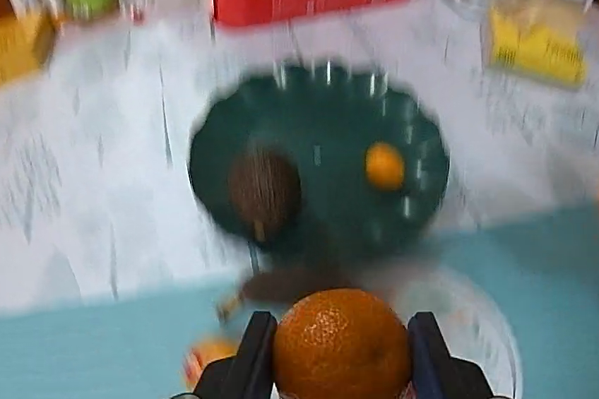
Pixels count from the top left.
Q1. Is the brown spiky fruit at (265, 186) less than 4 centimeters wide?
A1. No.

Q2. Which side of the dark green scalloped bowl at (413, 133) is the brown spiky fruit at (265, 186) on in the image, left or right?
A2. left

